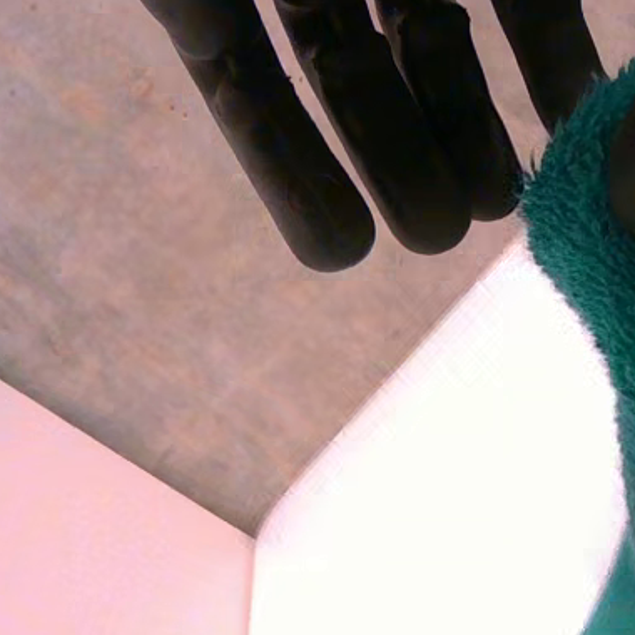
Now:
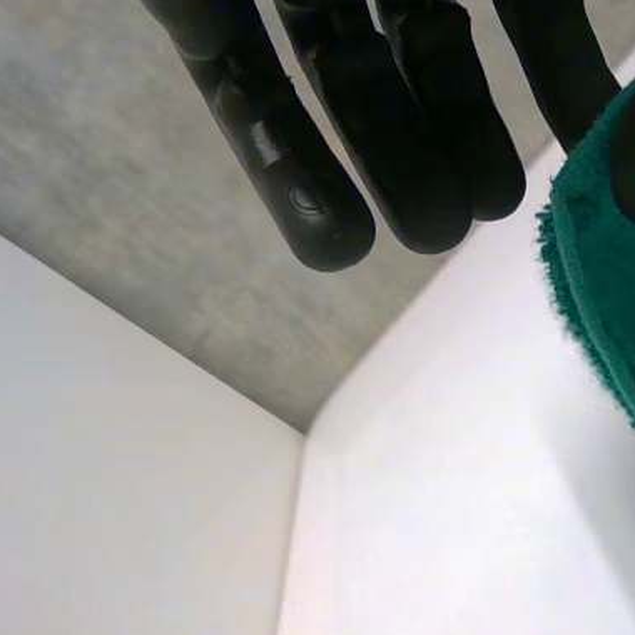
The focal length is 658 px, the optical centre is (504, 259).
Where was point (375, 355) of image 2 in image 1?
[317, 467]
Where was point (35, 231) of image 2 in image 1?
[22, 367]
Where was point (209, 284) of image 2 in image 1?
[174, 409]
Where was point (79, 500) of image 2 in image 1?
[79, 618]
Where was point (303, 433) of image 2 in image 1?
[252, 536]
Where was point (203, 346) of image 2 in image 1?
[164, 462]
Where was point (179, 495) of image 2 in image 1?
[155, 605]
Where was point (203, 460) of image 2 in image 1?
[171, 571]
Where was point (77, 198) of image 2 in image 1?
[62, 338]
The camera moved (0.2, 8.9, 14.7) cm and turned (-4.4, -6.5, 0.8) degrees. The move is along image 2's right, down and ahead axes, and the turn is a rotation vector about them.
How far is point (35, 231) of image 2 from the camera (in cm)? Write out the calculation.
In image 1: (22, 367)
Lens distortion: too large to triangulate
Depth ≈ 58.1 cm
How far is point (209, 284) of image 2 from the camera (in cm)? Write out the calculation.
In image 1: (174, 409)
Lens distortion: small
Corrected for the turn = (174, 409) rotated by (4.4, 6.5, -0.8) degrees = (268, 355)
Parallax in y = 355 - 284 = 71 px
Pixels from centre = 355 - 259 = 96 px
Depth = (focal length · move down - pixels from centre · move ahead) / parallax = (658 · 8.9 - 96 · 14.7) / 71 = (5856.2 - 1411.2) / 71 = 4445 / 71 = 62.6 cm
